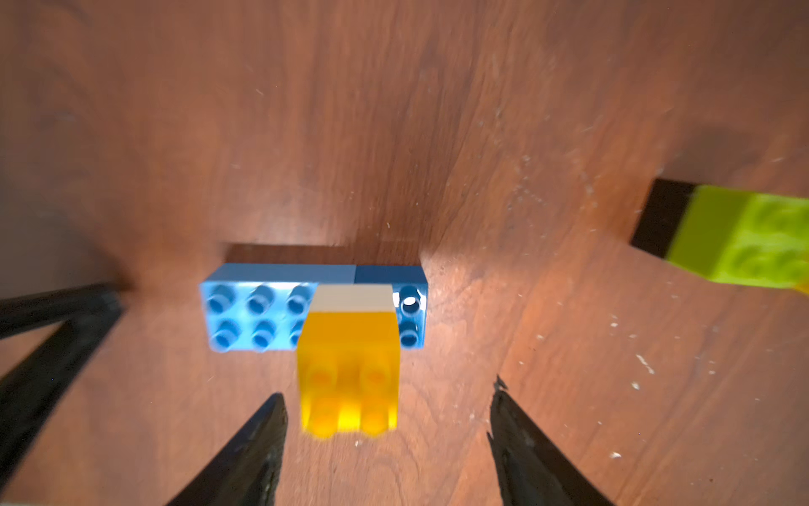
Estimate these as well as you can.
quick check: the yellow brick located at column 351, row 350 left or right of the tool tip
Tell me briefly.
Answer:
Left!
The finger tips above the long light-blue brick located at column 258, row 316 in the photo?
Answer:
No.
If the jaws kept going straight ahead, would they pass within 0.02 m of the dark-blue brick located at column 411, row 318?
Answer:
Yes
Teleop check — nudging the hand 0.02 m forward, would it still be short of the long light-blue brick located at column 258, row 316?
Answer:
Yes
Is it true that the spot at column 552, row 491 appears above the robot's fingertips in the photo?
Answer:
No.
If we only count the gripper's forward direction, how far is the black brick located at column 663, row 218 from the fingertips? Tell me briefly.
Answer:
Something like 0.058 m.
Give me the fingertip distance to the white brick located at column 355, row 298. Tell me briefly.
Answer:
About 0.040 m straight-line.
